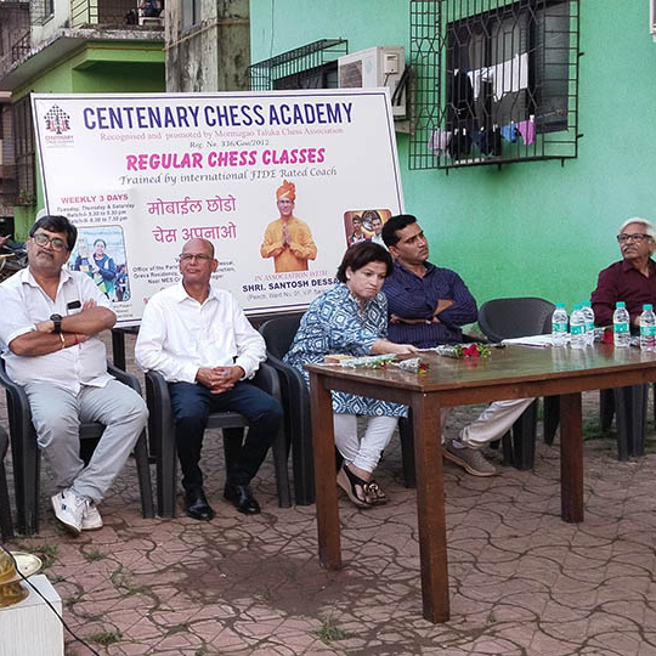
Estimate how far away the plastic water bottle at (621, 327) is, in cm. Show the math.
Edge pixels: (620, 301), (622, 347)
True size ≈ 18.8 cm
Apparent size = √((622 - 620)² + (347 - 301)²) = 46 px
Focal length ≈ 1100 px
Distance = focal length · true size / apparent size = 1100 · 18.8 / 46 = 449.6 cm
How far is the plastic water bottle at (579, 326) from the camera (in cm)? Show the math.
Edge pixels: (576, 304), (579, 348)
True size ≈ 19.0 cm
Apparent size = √((579 - 576)² + (348 - 304)²) = 44 px
Distance = focal length · true size / apparent size = 1100 · 19.0 / 44 = 475.0 cm
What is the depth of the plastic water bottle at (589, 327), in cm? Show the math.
Edge pixels: (586, 301), (592, 347)
True size ≈ 19.2 cm
Apparent size = √((592 - 586)² + (347 - 301)²) = 46 px
Distance = focal length · true size / apparent size = 1100 · 19.2 / 46 = 459.1 cm
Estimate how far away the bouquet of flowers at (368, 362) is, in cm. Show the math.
Edge pixels: (340, 364), (397, 359)
True size ≈ 21.2 cm
Apparent size = √((397 - 340)² + (364 - 359)²) = 57 px
Distance = focal length · true size / apparent size = 1100 · 21.2 / 57 = 409.1 cm
